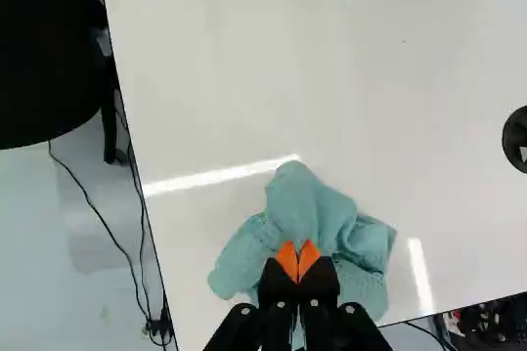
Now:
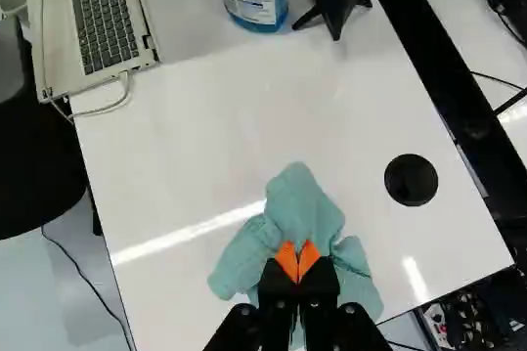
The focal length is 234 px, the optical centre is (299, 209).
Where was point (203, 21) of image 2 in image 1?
out of view
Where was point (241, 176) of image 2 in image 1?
[315, 96]
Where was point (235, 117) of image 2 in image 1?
[317, 13]
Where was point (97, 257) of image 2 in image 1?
[107, 186]
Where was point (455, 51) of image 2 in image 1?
out of view
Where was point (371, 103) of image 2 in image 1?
[500, 26]
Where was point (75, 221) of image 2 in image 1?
[84, 143]
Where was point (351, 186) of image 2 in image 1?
[457, 133]
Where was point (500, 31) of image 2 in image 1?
out of view
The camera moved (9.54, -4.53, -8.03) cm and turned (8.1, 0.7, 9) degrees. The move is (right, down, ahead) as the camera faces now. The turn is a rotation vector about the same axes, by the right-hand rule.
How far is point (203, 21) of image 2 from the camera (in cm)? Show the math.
In image 1: out of view, so can't triangulate
Depth ≈ 43.0 cm
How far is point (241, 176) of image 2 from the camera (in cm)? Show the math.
In image 1: (315, 96)
Lens distortion: small
With the camera's turn undone = (315, 96) rotated by (-8.1, -0.7, -9) degrees = (297, 134)
Disparity in x = 297 - 241 = 56 px
Pixels from centre = 297 - 299 = -2 px
Depth = (focal length × move right - pixels from centre × move ahead) / disparity = (234 × 9.54 - (-2) × (-8.03)) / 56 = (2232.36 - 16.06) / 56 = 2216.3 / 56 = 39.6 cm
